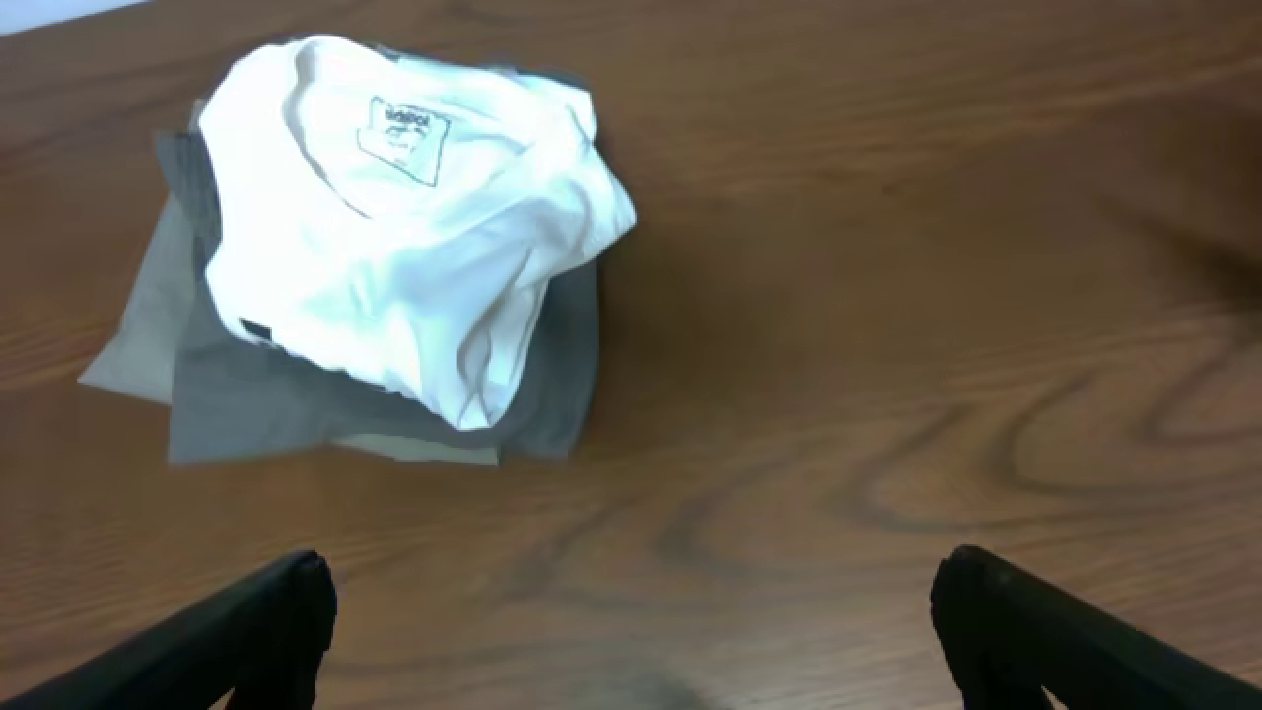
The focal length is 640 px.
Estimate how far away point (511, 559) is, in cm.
40.0
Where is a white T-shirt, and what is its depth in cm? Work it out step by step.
Location: (419, 186)
Opposite edges: (199, 125), (554, 274)
Span in pixels = √((554 - 199)² + (274 - 125)²) = 385 px
Real span ≈ 22.7 cm
Depth = focal length · real span / span in pixels = 640 · 22.7 / 385 = 37.7 cm
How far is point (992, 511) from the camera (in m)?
0.387
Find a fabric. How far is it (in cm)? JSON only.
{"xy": [261, 405], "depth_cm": 37.1}
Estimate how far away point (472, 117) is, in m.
0.359
